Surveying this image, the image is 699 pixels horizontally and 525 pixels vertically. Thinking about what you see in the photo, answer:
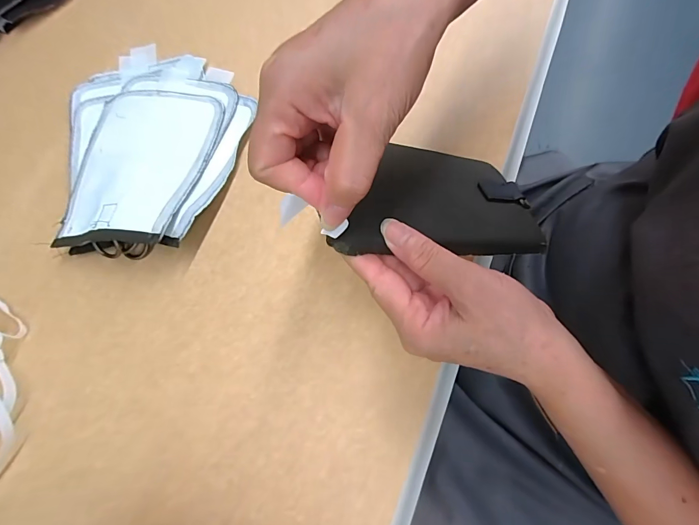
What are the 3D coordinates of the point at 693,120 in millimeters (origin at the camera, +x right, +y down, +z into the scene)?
(201, -82, 210)

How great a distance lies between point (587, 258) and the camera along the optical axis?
11.78 inches

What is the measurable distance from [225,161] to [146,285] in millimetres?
140

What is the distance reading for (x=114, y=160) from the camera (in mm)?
367

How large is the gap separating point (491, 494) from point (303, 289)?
0.289 metres

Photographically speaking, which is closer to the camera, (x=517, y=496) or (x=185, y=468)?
(x=185, y=468)

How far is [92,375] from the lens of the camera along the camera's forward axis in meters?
0.326

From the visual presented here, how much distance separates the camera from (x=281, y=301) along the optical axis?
0.334 metres

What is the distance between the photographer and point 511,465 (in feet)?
1.222

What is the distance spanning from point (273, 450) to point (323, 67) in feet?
0.896

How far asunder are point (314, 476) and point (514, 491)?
22.2 centimetres

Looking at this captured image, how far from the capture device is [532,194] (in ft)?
1.478

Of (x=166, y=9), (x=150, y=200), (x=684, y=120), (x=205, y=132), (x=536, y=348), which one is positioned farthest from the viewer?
(x=166, y=9)

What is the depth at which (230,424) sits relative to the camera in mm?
302

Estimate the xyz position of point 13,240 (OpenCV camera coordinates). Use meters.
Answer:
(-0.326, -0.022, 0.370)

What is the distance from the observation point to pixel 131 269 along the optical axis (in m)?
0.355

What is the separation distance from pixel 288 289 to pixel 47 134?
32.2cm

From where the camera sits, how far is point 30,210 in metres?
0.379

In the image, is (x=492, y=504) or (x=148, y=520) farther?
(x=492, y=504)

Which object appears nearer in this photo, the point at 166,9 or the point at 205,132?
the point at 205,132

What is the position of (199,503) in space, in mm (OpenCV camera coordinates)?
(-115, 185, 285)

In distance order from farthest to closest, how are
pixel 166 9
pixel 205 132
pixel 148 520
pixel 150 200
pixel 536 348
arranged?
pixel 166 9, pixel 205 132, pixel 150 200, pixel 148 520, pixel 536 348

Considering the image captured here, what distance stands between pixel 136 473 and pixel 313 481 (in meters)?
0.142
